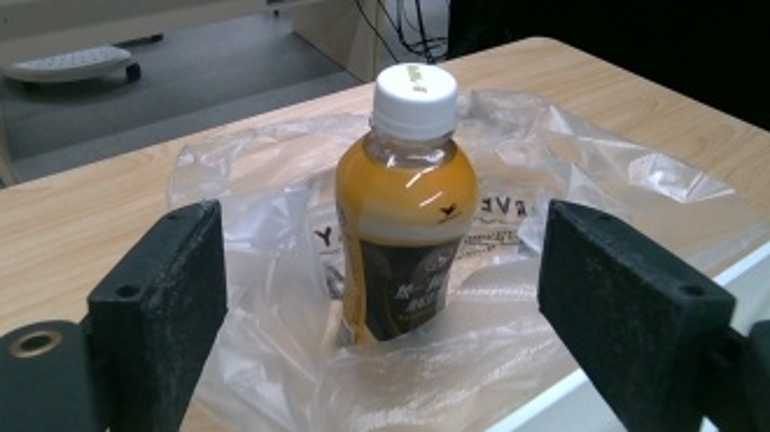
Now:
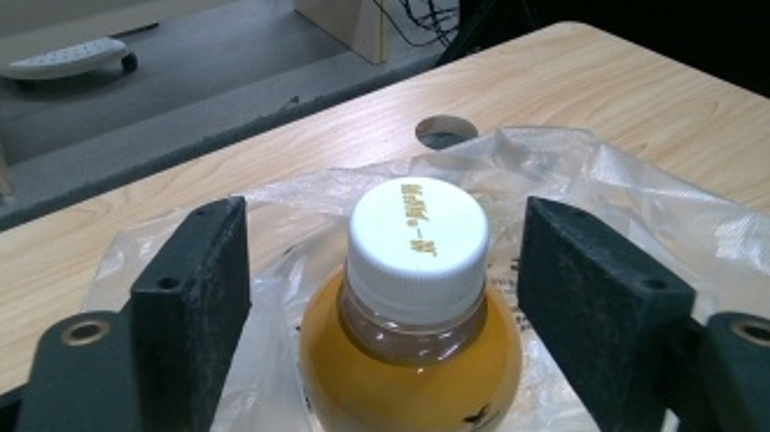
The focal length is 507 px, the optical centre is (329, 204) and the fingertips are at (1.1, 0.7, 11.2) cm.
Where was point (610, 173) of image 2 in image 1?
[555, 125]
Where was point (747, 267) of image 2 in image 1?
[651, 191]
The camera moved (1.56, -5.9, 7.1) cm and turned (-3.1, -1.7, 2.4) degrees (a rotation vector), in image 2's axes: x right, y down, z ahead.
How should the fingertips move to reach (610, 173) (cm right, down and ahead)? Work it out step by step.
Same point in image 1: (555, 125)
Lens distortion: small
Without the rotation = (555, 125) rotated by (3.1, 1.7, -2.4) degrees = (572, 85)
Disparity in y = 85 - 173 = -88 px
Pixels from centre = 85 - 204 = -119 px
Depth = (focal length * move down - pixels from centre * move ahead) / disparity = (507 * (-5.9) - (-119) * 7.1) / (-88) = (-2991.3 - (-844.9)) / (-88) = -2146.4 / (-88) = 24.4 cm
Right of the camera = (x - centre x) * depth / focal length = (610 - 329) * 24.4 / 507 = 13.5 cm
Down from the camera = (y - centre y) * depth / focal length = (173 - 204) * 24.4 / 507 = -1.5 cm
Offset = (right, down, depth) - fingertips = (13.5, -1.5, 24.4) - (1.1, 0.7, 11.2) = (12.4, -2.2, 13.2) cm
Between the fingers? no
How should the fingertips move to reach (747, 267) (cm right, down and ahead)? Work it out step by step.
Same point in image 1: (651, 191)
Lens distortion: small
Without the rotation = (651, 191) rotated by (3.1, 1.7, -2.4) degrees = (672, 149)
Disparity in y = 149 - 267 = -118 px
Pixels from centre = 149 - 204 = -55 px
Depth = (focal length * move down - pixels from centre * move ahead) / disparity = (507 * (-5.9) - (-55) * 7.1) / (-118) = (-2991.3 - (-390.5)) / (-118) = -2600.8 / (-118) = 22.0 cm
Right of the camera ~ 18.4 cm
Down from the camera ~ 2.8 cm
Offset = (right, down, depth) - fingertips = (18.4, 2.8, 22.0) - (1.1, 0.7, 11.2) = (17.3, 2.1, 10.8) cm
Between the fingers? no
